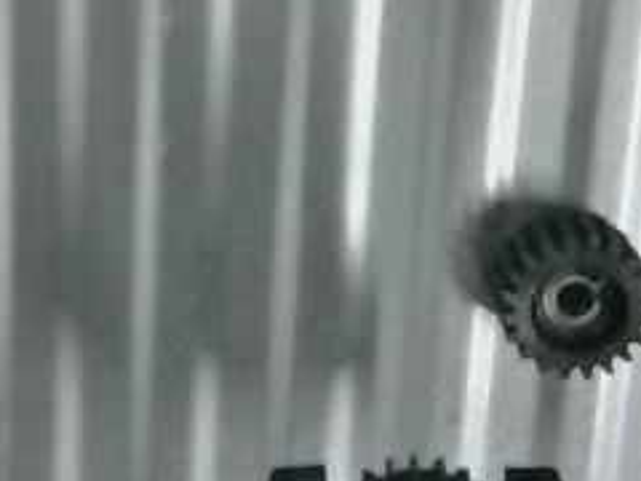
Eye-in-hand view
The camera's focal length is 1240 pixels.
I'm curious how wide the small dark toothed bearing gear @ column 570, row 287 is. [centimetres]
~2.5cm
